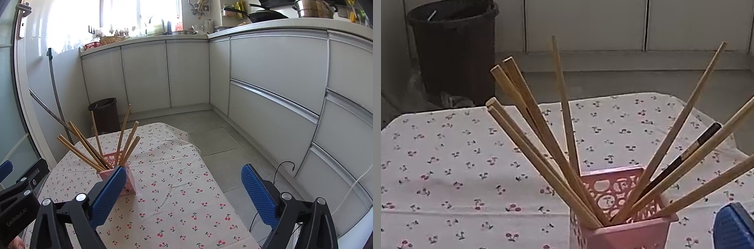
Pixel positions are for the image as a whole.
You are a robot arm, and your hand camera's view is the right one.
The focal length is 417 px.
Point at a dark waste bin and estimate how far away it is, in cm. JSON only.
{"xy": [455, 49], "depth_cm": 107.0}
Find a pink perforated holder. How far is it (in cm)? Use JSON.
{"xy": [620, 241], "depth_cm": 30.6}
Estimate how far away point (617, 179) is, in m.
0.367
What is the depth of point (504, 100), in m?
1.281
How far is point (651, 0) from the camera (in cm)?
131.0
